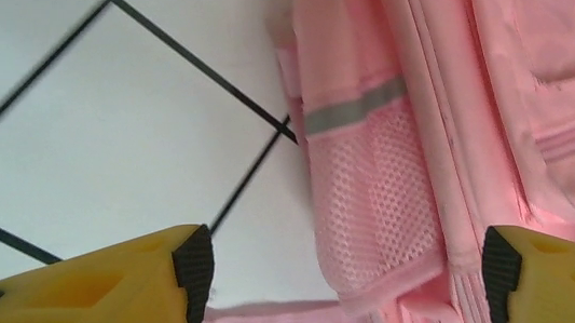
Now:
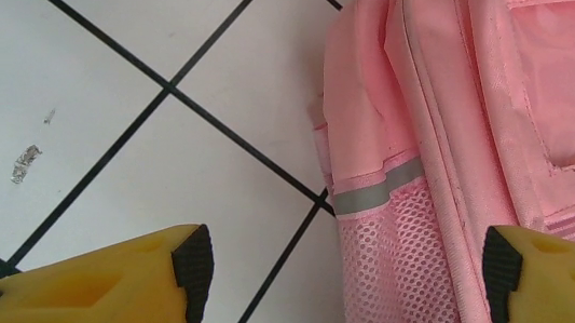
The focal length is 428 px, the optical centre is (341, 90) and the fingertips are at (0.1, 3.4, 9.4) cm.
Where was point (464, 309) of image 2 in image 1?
[449, 230]
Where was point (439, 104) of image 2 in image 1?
[425, 13]
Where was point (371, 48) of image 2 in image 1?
out of view
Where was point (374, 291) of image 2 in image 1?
[348, 214]
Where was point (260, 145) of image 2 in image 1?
[217, 65]
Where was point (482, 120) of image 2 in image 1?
[471, 33]
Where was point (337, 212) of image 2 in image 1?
[304, 135]
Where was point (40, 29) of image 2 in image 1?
out of view
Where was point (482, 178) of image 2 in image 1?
[470, 94]
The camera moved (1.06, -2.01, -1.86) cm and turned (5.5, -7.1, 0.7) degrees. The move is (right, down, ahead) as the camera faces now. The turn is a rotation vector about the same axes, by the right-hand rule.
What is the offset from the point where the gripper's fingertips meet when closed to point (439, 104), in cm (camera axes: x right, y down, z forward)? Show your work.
Match in image 1: (425, 13)
Lens distortion: small
With the camera's turn undone = (425, 13) rotated by (-5.5, 7.1, -0.7) degrees = (480, 52)
Parallax in y = 52 - 104 = -52 px
Pixels from centre = 52 - 90 = -38 px
Depth = (focal length * move down - pixels from centre * move ahead) / parallax = (428 * (-2.01) - (-38) * (-1.86)) / (-52) = (-860.28 - 70.68) / (-52) = -930.96 / (-52) = 17.9 cm
Right of the camera = (x - centre x) * depth / focal length = (439 - 341) * 17.9 / 428 = 4.1 cm
Down from the camera = (y - centre y) * depth / focal length = (104 - 90) * 17.9 / 428 = 0.6 cm
Offset = (right, down, depth) - fingertips = (4.1, 0.6, 17.9) - (0.1, 3.4, 9.4) = (4.0, -2.8, 8.5) cm
If I closed now, would that point be between the fingertips? no
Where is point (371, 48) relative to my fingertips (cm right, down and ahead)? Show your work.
Match in image 1: out of view, so can't triangulate
Depth ~ 19.5 cm
Right of the camera = (x - centre x) * depth / focal length = (371 - 341) * 19.5 / 428 = 1.4 cm
Down from the camera = (y - centre y) * depth / focal length = (48 - 90) * 19.5 / 428 = -1.9 cm
Offset = (right, down, depth) - fingertips = (1.4, -1.9, 19.5) - (0.1, 3.4, 9.4) = (1.3, -5.3, 10.1) cm
If I closed now, would that point be between the fingertips? no
